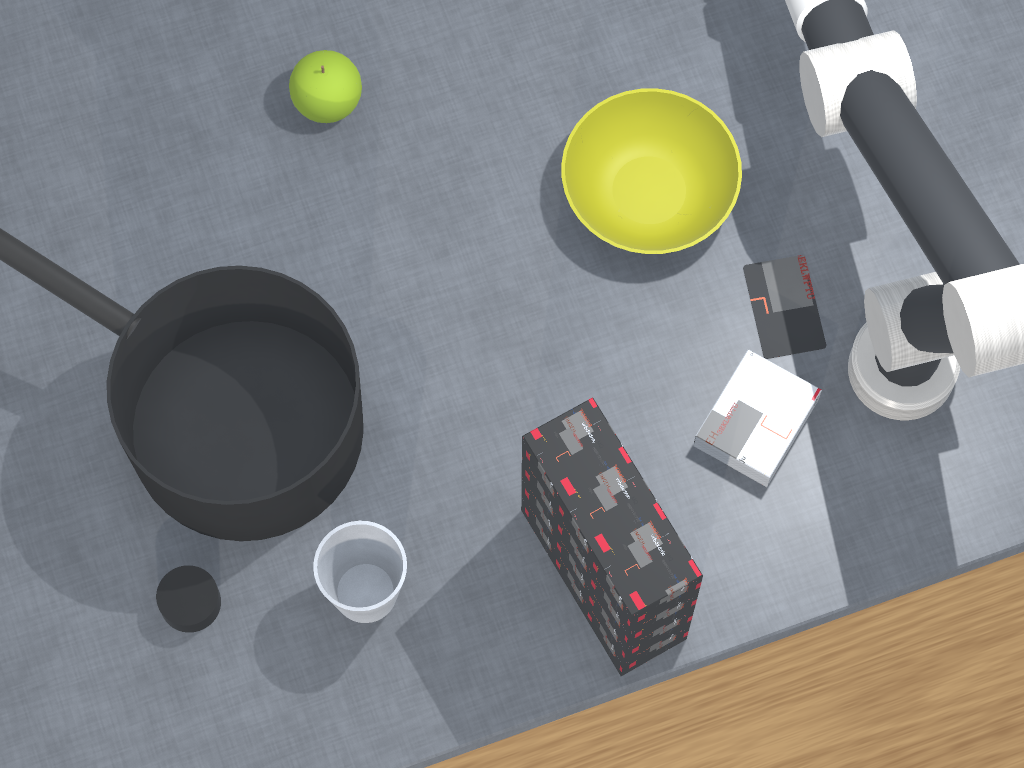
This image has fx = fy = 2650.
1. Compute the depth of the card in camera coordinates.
Roughly 2.24 meters from the viewpoint.
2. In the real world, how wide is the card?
My estimate is 0.05 meters.
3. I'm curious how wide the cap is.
About 0.05 meters across.
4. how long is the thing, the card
It's about 0.08 meters long.
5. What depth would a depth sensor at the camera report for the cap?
It's roughly 2.13 meters from the lens.
